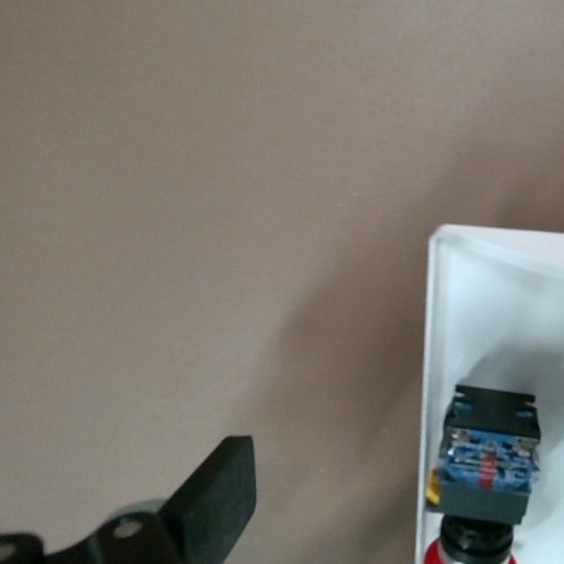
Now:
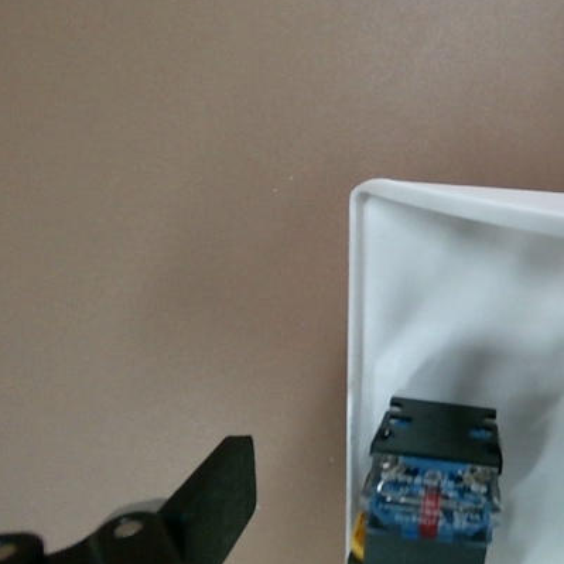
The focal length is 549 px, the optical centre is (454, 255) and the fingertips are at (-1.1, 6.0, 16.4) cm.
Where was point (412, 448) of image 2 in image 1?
[474, 424]
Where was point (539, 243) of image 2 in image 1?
out of view
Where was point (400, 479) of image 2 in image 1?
[467, 446]
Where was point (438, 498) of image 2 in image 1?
[494, 460]
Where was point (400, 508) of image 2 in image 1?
[466, 466]
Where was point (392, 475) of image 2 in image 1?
[460, 443]
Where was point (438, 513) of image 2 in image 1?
[494, 471]
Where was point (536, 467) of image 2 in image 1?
out of view
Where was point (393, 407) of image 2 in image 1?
[458, 393]
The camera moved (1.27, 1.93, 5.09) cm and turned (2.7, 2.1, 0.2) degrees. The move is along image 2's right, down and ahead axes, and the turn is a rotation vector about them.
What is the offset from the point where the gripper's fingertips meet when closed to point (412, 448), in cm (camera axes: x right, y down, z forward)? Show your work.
In image 1: (474, 424)
Lens distortion: small
Without the rotation = (474, 424) rotated by (-2.7, -2.1, -0.2) degrees = (455, 453)
Parallax in x = 455 - 412 = 43 px
Pixels from centre = 455 - 454 = 1 px
Depth = (focal length * move right - pixels from centre * move ahead) / parallax = (549 * 1.27 - 1 * 5.09) / 43 = (697.23 - 5.09) / 43 = 692.14 / 43 = 16.1 cm
Right of the camera = (x - centre x) * depth / focal length = (412 - 454) * 16.1 / 549 = -1.2 cm
Down from the camera = (y - centre y) * depth / focal length = (448 - 255) * 16.1 / 549 = 5.7 cm
From the fingertips = (right, down, depth) - fingertips = (-1.2, 5.7, 16.1) - (-1.1, 6.0, 16.4) = (-0.1, -0.3, -0.3) cm
Between the fingers? yes
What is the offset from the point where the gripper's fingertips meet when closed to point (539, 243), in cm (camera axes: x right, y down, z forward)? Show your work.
In image 1: out of view, so can't triangulate
Depth by eye: about 17.5 cm
Right of the camera = (x - centre x) * depth / focal length = (539 - 454) * 17.5 / 549 = 2.7 cm
Down from the camera = (y - centre y) * depth / focal length = (243 - 255) * 17.5 / 549 = -0.4 cm
From the fingertips = (right, down, depth) - fingertips = (2.7, -0.4, 17.5) - (-1.1, 6.0, 16.4) = (3.8, -6.4, 1.1) cm
Between the fingers? no
